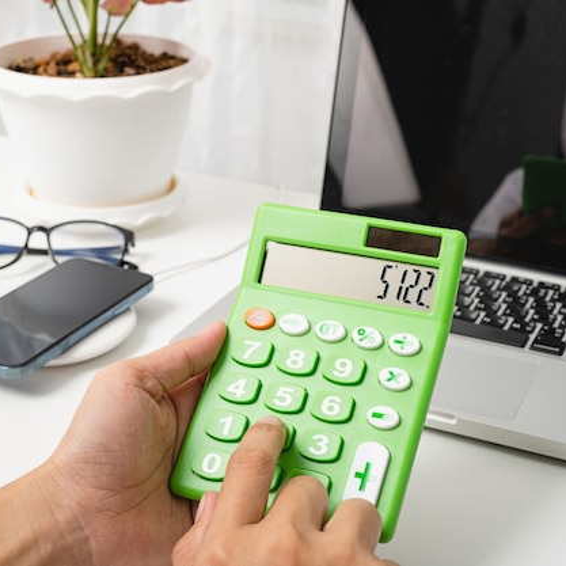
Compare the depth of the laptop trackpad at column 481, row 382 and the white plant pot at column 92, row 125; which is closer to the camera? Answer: It looks like the laptop trackpad is nearer.
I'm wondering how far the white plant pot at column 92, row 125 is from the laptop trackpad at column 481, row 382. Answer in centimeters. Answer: Straight line: 36.3cm.
